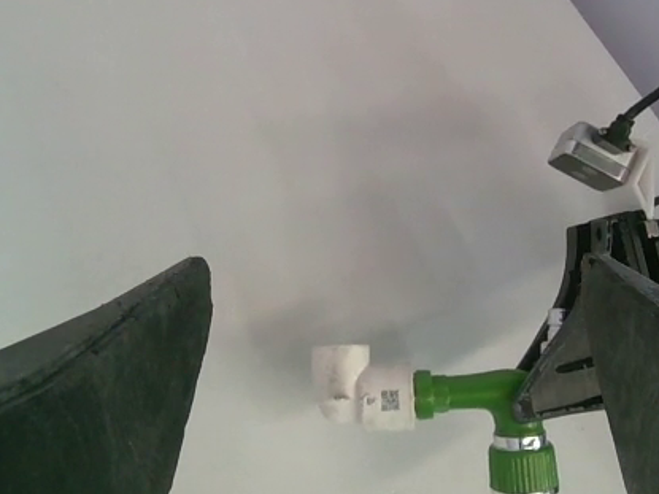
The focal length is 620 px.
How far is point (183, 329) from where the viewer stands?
5.34 inches

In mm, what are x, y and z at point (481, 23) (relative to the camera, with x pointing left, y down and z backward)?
(-180, -266, -700)

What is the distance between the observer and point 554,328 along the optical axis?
35.2cm

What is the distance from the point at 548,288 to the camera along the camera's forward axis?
1.757 feet

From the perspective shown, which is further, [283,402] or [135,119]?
[135,119]

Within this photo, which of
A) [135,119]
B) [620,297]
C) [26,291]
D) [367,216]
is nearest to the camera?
[620,297]

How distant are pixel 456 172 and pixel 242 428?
0.983 ft

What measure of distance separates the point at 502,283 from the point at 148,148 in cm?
30.3

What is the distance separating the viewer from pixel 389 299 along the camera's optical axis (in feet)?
1.553

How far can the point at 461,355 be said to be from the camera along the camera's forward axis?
1.549ft

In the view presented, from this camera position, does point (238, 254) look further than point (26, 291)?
Yes

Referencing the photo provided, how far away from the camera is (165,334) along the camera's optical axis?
0.417ft

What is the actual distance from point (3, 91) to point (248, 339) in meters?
0.242

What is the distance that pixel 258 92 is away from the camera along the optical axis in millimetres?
527

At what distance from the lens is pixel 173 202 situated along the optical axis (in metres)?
0.450

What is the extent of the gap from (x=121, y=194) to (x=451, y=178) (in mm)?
281

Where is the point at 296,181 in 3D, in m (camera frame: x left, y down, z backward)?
(0.026, -0.052, -0.496)

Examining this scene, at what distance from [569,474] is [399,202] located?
249mm

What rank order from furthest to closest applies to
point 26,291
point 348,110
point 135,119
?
point 348,110 → point 135,119 → point 26,291

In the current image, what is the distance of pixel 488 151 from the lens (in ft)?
1.947

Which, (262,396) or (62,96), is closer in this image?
(262,396)

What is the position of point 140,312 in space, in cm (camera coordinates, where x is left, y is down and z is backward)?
(3.3, 1.1, -11.6)

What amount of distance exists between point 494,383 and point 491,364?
0.458 ft
